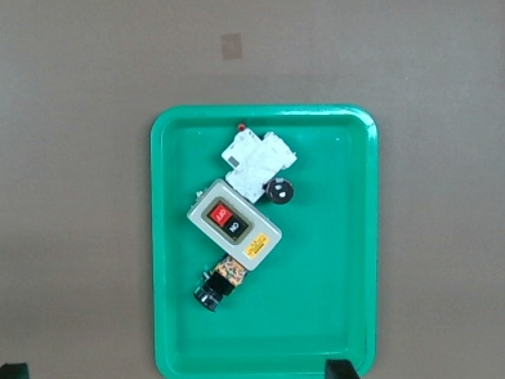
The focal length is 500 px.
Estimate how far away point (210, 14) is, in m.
0.59
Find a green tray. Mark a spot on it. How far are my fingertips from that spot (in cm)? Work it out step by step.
Where the fingertips would meet: pixel (180, 371), depth ~ 16.4 cm
Green tray: pixel (303, 311), depth ~ 61.6 cm
Ahead = object depth - fingertip depth = 61.6 - 16.4 = 45.2 cm
Right of the fingertips ~ 12.4 cm
Down from the fingertips ~ 9.7 cm
Total distance = sqrt(ahead**2 + right**2 + down**2) = sqrt(45.2**2 + 12.4**2 + 9.7**2) = 47.9 cm
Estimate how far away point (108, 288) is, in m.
0.61
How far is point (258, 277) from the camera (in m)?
0.61
